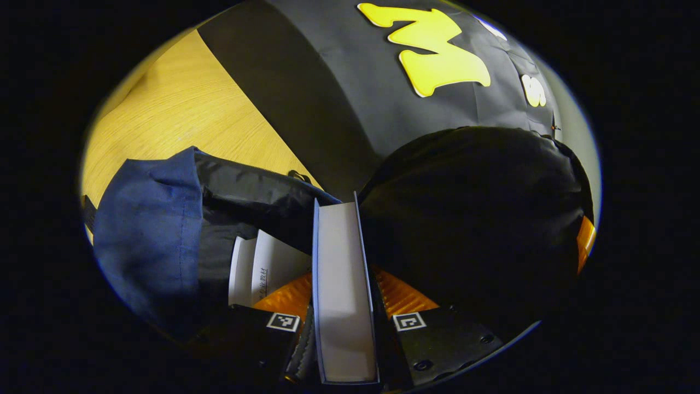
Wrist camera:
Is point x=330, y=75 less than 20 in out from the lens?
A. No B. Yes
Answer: B
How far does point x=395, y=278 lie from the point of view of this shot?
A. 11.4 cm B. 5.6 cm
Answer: A
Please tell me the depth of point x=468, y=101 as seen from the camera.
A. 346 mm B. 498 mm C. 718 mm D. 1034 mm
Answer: A
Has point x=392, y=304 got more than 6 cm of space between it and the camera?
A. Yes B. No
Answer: A
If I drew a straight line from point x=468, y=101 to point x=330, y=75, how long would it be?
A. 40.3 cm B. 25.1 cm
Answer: A
